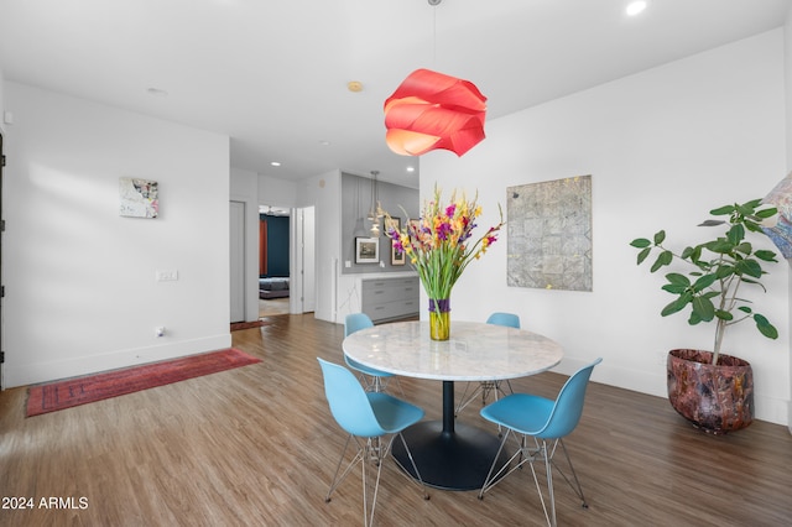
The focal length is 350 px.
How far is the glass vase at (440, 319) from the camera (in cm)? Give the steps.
Opposite edges: (439, 299), (439, 341)
True size ≈ 27.0 cm
Size in the image = 341 - 299 = 42 px
Depth = focal length * true size / size in the image = 350 * 27.0 / 42 = 225.0 cm
